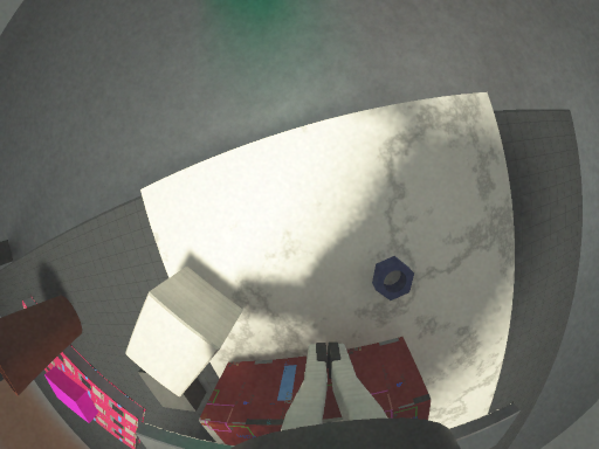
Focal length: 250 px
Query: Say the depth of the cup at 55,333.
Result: About 127 millimetres
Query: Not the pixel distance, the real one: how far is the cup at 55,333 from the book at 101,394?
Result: About 98 millimetres
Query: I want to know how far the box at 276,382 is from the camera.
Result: About 120 millimetres
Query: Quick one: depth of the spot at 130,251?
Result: About 140 millimetres
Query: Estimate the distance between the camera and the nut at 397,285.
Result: About 123 millimetres
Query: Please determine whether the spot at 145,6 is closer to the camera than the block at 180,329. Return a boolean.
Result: False
